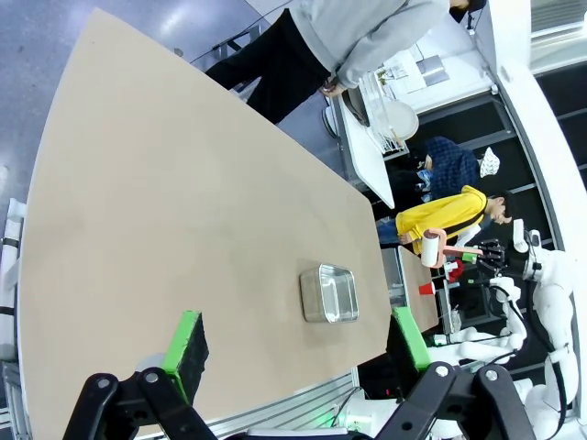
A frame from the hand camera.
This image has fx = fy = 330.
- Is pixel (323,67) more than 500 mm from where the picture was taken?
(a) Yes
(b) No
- (a) Yes
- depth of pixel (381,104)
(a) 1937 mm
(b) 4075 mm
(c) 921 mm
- (a) 1937 mm
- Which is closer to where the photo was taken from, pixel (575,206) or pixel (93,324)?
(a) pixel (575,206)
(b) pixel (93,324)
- (b) pixel (93,324)
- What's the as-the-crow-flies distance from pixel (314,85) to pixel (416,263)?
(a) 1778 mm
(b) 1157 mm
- (a) 1778 mm
